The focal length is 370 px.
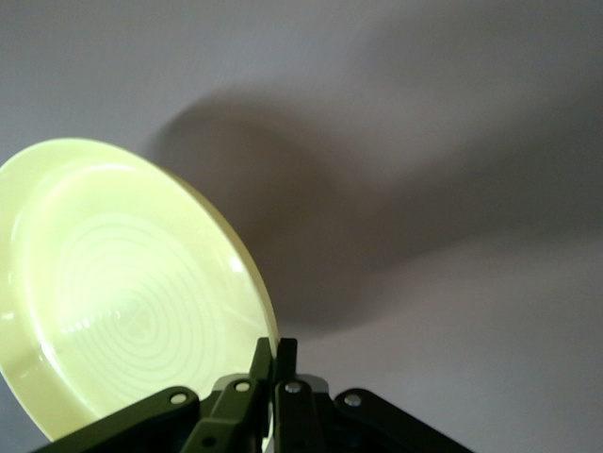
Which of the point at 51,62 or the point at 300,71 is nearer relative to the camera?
the point at 300,71

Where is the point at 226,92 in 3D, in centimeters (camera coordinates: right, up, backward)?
(-4.8, 8.3, -22.5)

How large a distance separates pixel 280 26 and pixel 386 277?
0.17 metres

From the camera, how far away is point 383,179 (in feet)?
0.74

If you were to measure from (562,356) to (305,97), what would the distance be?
9.53 inches

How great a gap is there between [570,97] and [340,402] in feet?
0.61

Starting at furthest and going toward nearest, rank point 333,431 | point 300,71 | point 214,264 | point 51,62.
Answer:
point 51,62
point 300,71
point 214,264
point 333,431

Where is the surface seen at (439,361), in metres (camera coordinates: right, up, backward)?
(0.103, -0.102, -0.277)

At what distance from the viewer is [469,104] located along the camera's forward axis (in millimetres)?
194

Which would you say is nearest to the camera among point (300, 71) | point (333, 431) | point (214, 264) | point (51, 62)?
point (333, 431)

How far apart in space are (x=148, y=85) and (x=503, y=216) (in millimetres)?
237

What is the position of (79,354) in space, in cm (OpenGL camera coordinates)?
(-13.5, -7.6, -21.8)

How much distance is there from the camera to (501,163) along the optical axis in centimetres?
20.3

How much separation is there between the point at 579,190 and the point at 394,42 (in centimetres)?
13.0

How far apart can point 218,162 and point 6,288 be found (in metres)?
0.14

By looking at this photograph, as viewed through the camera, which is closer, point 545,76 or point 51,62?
point 545,76

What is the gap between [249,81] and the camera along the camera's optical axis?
21.8cm

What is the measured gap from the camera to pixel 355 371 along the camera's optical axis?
0.990 ft

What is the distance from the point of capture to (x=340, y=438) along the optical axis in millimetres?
108

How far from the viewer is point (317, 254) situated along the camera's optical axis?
25.9 centimetres

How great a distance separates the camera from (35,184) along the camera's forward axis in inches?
7.03

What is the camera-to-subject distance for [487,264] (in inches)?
9.16

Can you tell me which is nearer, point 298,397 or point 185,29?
point 298,397
